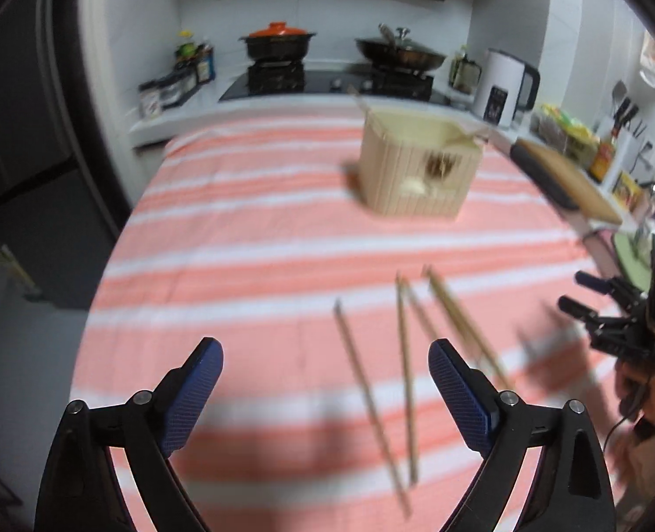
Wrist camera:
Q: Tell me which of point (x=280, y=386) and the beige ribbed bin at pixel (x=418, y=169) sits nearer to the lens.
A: point (x=280, y=386)
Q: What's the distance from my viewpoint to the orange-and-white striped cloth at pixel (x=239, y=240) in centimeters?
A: 34.1 cm
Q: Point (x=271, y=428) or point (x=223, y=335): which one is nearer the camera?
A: point (x=271, y=428)
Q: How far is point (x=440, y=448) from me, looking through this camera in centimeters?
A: 19.2 cm
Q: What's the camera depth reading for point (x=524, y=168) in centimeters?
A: 52.2 cm
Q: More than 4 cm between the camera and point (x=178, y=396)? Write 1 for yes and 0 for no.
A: 1
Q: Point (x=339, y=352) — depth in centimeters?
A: 25.5 cm
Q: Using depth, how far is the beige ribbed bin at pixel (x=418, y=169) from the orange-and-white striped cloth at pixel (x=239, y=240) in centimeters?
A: 25.2 cm
